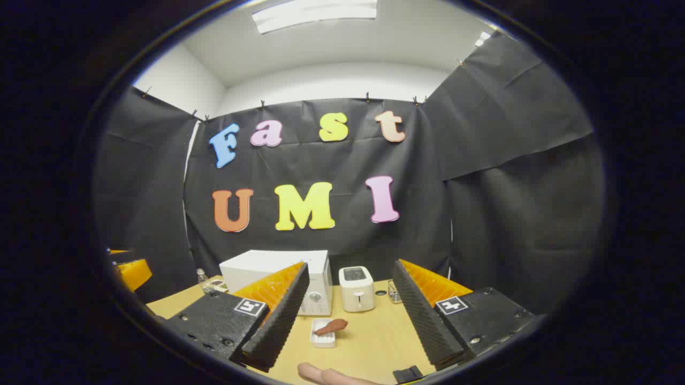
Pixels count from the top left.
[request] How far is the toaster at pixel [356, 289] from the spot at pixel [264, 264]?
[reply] Roughly 37.2 cm
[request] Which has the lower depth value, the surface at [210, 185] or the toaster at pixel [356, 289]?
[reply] The toaster at pixel [356, 289]
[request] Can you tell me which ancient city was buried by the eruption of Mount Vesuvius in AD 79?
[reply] The Roman city of Pompeii was buried by that eruption.
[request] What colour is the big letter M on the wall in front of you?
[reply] Yellow
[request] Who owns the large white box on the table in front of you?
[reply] I can't tell who owns the white box from the photo.
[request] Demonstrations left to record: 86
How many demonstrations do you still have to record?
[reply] 86 demonstrations
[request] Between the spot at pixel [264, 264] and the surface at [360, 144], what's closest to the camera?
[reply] The spot at pixel [264, 264]
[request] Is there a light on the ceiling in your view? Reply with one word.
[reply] Yes
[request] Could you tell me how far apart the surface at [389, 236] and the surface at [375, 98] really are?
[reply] Roughly 116.5 cm
